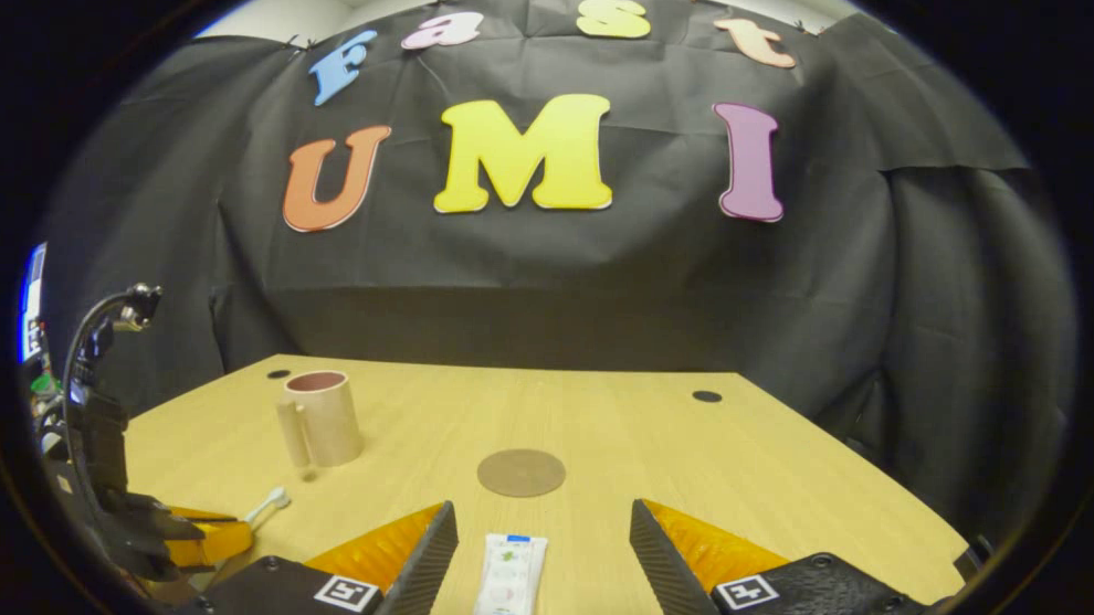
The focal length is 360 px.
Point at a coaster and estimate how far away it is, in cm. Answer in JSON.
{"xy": [521, 473], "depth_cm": 33.6}
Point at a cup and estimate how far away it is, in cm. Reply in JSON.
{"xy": [322, 417], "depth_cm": 30.0}
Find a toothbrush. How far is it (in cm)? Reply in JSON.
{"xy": [274, 499], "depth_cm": 22.8}
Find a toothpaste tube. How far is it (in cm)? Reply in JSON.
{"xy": [505, 608], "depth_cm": 15.9}
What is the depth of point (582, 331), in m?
0.67
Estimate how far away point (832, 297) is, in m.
0.55
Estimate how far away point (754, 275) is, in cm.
58.2
